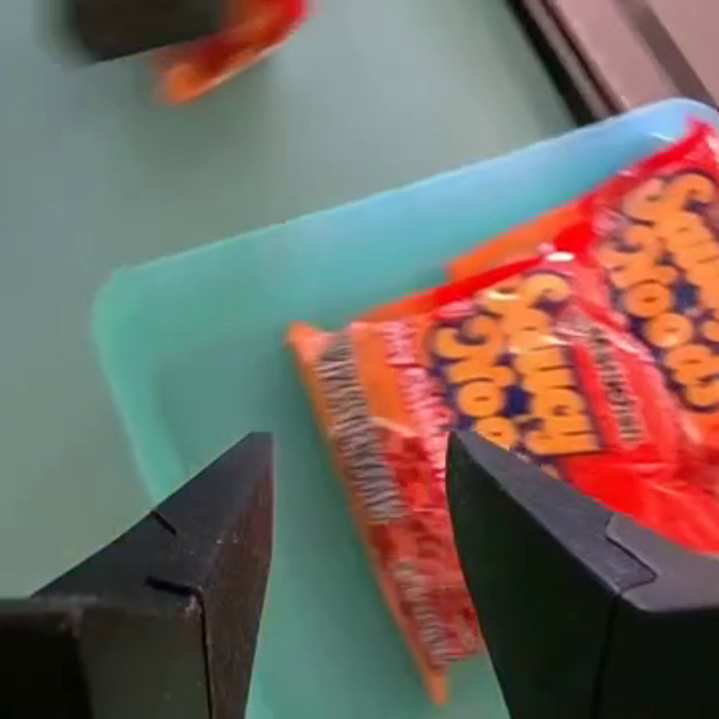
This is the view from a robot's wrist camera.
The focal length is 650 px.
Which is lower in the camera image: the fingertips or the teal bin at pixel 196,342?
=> the fingertips
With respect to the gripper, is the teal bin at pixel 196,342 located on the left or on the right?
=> left
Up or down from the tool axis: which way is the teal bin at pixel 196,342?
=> down
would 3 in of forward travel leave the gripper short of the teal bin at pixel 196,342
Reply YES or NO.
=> YES
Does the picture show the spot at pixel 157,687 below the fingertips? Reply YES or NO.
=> YES
